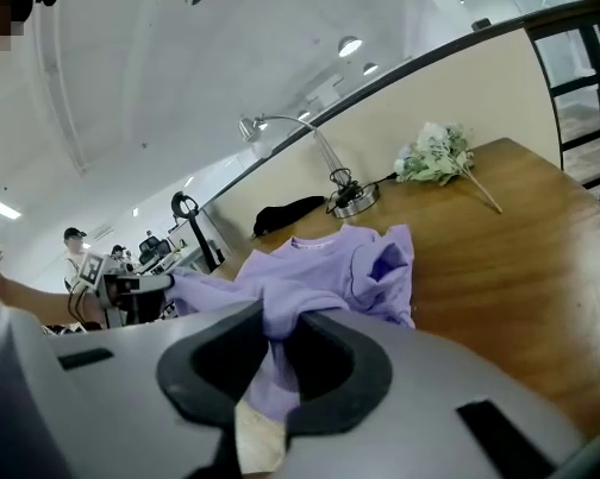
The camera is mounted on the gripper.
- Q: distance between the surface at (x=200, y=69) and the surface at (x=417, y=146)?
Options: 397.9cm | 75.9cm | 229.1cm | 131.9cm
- 397.9cm
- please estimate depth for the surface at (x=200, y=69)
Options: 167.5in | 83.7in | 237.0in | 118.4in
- 83.7in
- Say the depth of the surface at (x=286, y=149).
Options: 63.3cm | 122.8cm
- 63.3cm
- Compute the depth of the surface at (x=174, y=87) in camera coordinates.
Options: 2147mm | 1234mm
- 2147mm
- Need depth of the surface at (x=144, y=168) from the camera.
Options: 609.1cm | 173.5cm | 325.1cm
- 325.1cm
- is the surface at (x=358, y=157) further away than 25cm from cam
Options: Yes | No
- Yes
